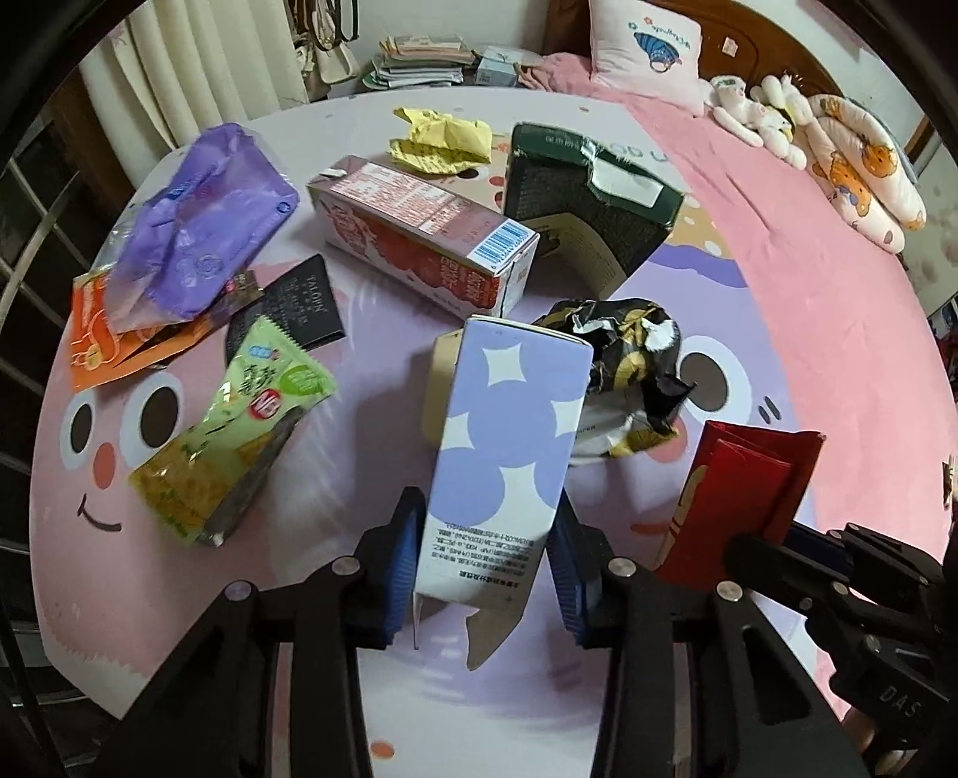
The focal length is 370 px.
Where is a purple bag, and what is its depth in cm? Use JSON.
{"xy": [203, 221], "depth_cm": 16.7}
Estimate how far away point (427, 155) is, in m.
0.239
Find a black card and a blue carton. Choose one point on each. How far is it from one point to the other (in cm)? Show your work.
Black card: at (297, 305), depth ≈ 18.4 cm
Blue carton: at (506, 443), depth ≈ 9.5 cm
Difference in the image plane ≈ 12.6 cm
Depth difference = 18.4 - 9.5 = 8.9 cm
Straight-line distance = sqrt(difference in the image plane^2 + depth difference^2) = sqrt(12.6^2 + 8.9^2) = 15.4 cm
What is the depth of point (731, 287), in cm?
22.7
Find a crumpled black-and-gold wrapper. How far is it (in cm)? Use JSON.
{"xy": [629, 371], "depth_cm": 13.8}
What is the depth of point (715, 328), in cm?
21.1
